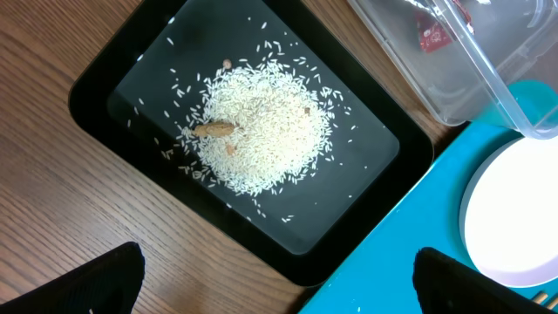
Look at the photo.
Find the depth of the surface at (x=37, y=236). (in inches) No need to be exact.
about 10 in

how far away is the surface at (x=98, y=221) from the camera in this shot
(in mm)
about 270 mm

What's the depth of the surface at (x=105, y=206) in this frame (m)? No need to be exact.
about 0.27 m

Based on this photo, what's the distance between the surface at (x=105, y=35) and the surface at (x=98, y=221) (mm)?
about 170 mm

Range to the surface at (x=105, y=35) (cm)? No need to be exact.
about 24 cm

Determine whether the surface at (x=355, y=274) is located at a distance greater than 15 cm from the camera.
yes

